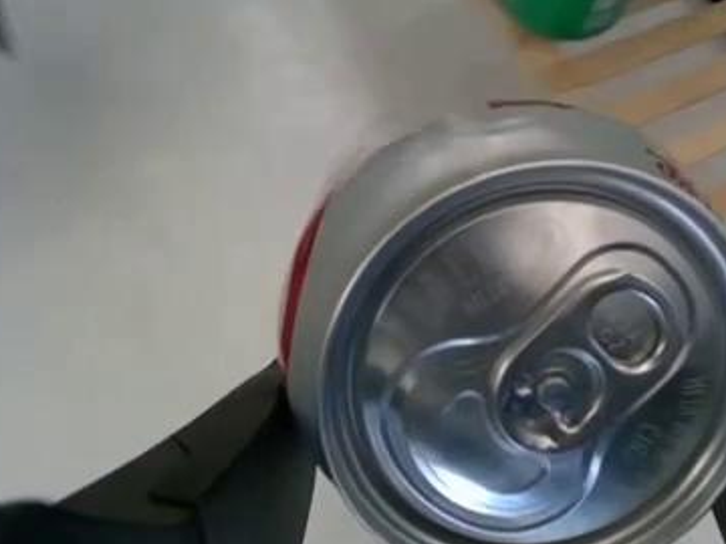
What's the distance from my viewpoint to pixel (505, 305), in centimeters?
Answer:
7.7 centimeters
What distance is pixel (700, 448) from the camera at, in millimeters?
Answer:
79 millimeters
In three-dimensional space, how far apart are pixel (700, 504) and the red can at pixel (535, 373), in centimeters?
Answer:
2.9 centimeters
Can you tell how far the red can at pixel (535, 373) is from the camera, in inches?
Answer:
3.1 inches
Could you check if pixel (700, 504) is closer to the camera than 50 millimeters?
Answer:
nope
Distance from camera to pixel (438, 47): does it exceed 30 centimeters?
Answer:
yep
